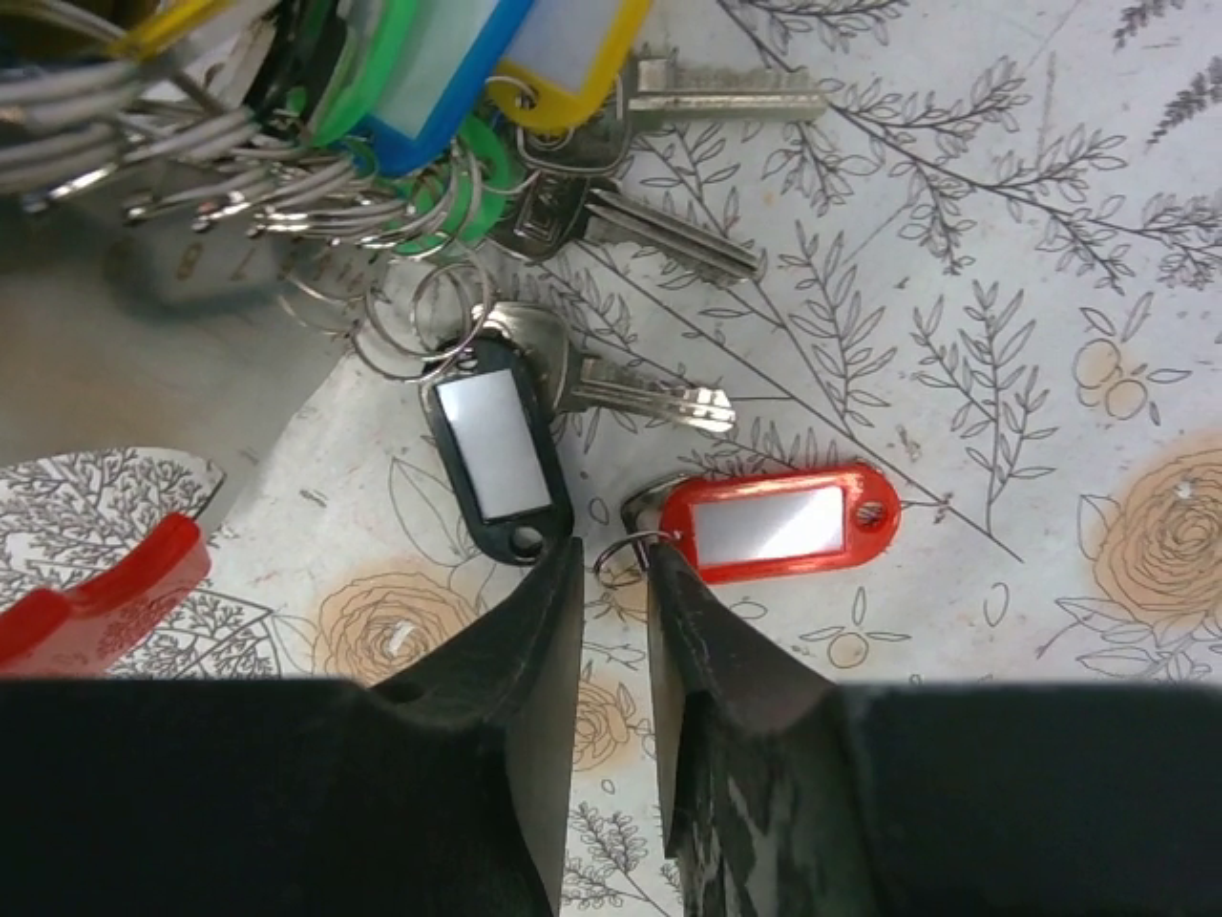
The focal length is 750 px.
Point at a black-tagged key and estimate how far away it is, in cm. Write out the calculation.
Location: (485, 411)
Edge pixels: (447, 473), (550, 434)
Span in the image = √((550 - 447)² + (473 - 434)²) = 110 px
True span ≈ 2.2 cm
Depth = focal length · true span / span in the image = 750 · 2.2 / 110 = 15.0 cm
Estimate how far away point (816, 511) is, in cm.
15.1
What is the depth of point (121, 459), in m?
0.145
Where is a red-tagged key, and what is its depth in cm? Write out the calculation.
Location: (766, 526)
Edge pixels: (671, 535), (899, 513)
Span in the image = √((899 - 671)² + (535 - 513)²) = 229 px
True span ≈ 4.7 cm
Depth = focal length · true span / span in the image = 750 · 4.7 / 229 = 15.4 cm
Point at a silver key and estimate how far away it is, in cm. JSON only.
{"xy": [575, 381], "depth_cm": 14.0}
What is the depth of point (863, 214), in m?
0.133
